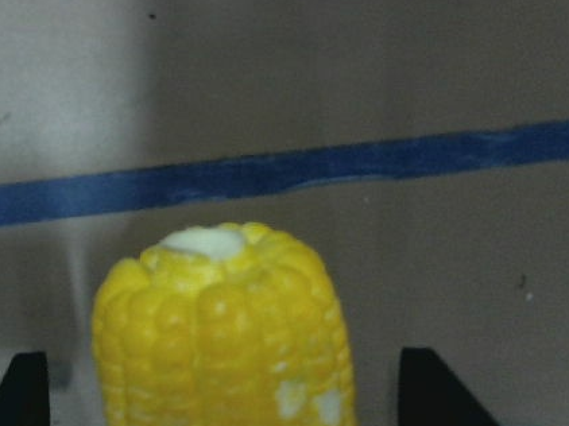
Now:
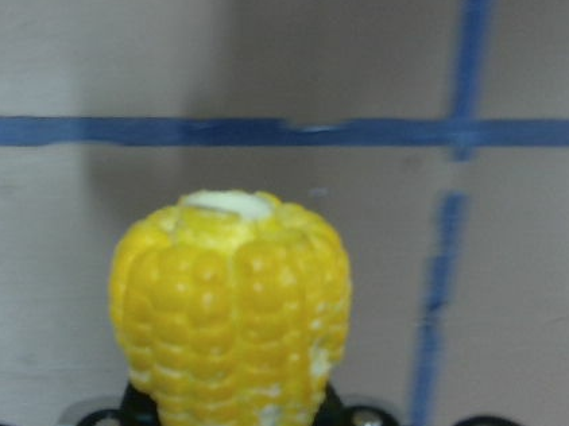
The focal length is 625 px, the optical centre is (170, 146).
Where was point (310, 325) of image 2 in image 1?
moved
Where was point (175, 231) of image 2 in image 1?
moved
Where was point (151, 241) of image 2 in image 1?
moved
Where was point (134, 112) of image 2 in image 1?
[409, 126]
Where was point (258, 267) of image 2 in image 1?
moved
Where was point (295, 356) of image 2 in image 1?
moved
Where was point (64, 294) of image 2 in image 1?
hidden
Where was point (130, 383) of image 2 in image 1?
moved
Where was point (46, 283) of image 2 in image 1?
hidden
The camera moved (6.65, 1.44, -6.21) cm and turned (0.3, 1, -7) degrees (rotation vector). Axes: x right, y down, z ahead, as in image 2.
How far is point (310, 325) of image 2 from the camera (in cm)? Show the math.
Match in image 1: it moved, so can't triangulate
Estimated depth ~ 11.0 cm
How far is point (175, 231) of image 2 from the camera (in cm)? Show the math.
Match in image 1: it moved, so can't triangulate
Estimated depth ~ 11.5 cm
